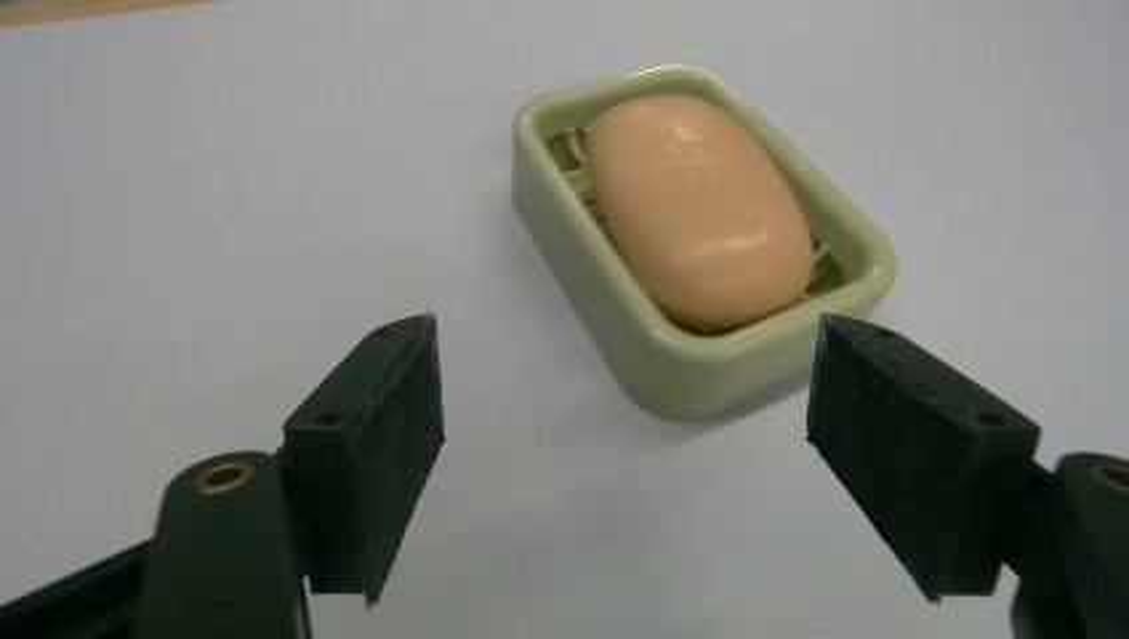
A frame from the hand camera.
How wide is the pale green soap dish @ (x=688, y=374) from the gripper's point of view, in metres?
0.090 metres

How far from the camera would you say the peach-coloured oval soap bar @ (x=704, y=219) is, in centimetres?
16.7 centimetres

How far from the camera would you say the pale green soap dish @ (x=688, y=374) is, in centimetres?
15.5 centimetres

